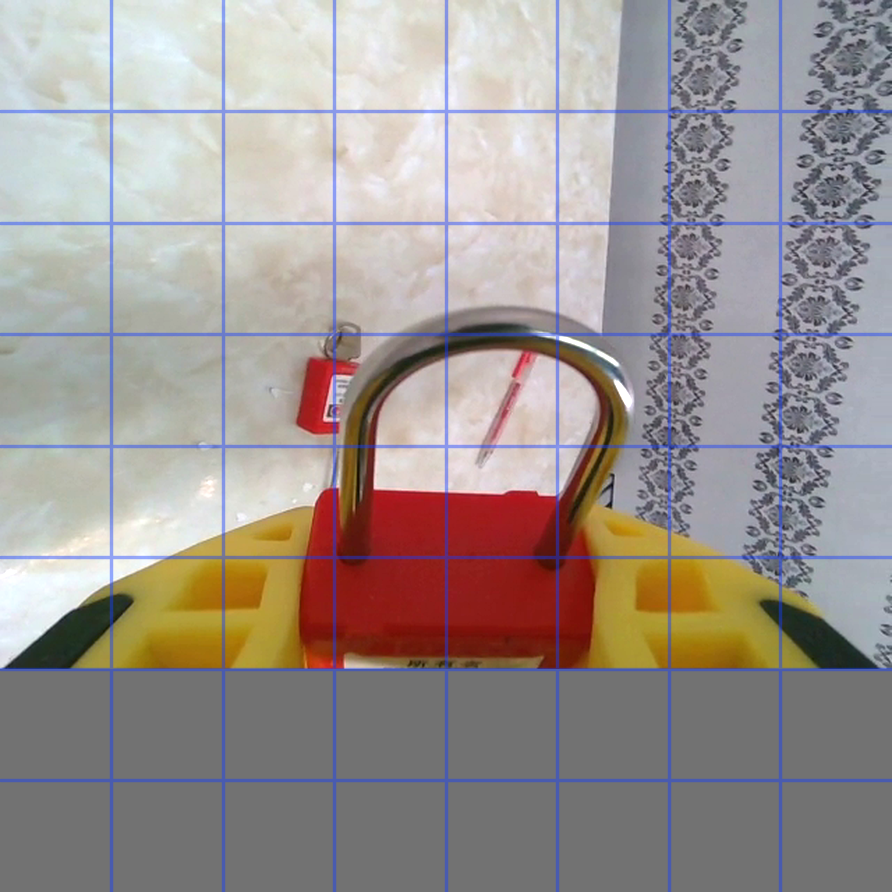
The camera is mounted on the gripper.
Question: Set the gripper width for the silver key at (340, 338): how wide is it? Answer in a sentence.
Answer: I'd estimate 0.9 in.

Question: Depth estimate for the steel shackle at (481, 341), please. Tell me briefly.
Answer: 2.0 in, roughly.

